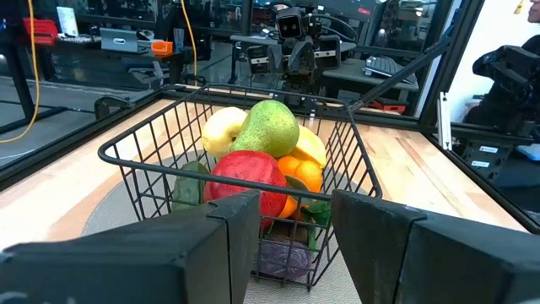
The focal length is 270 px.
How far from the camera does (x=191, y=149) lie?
21.45 inches

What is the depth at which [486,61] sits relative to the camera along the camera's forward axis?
2.900 feet

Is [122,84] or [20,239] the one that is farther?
[122,84]

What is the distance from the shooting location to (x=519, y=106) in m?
0.72

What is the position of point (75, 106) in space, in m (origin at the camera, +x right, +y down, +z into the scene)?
(-1.903, -0.462, 2.610)

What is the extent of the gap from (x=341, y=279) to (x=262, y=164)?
0.15 m

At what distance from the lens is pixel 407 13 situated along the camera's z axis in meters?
3.00

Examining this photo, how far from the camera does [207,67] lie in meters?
3.01

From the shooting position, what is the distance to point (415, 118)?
819 mm

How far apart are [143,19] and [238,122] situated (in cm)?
298.9

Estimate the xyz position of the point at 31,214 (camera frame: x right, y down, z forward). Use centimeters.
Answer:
(-29.2, 7.3, 32.8)

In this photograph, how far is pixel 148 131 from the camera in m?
0.60

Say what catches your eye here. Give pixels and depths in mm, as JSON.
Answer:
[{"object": "eggplant", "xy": [282, 258], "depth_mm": 272}]

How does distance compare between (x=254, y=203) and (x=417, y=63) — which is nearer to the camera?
(x=254, y=203)

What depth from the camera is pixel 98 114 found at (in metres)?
0.62

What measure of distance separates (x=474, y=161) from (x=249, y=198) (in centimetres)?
92.5

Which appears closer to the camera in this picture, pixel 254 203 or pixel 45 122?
pixel 254 203

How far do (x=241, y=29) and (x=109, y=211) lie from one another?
1.06m
